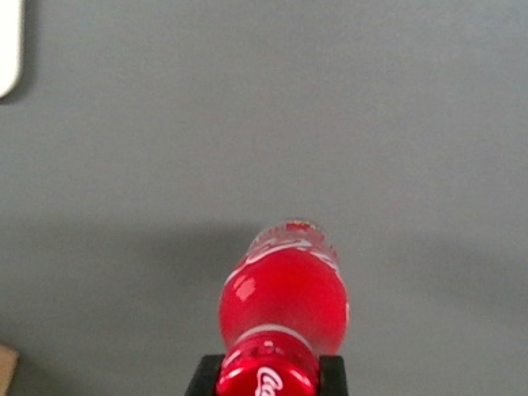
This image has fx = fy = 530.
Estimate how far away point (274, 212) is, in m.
0.46
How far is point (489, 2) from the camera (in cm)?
41.0
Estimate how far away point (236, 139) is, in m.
0.44
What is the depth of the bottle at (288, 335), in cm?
19.0
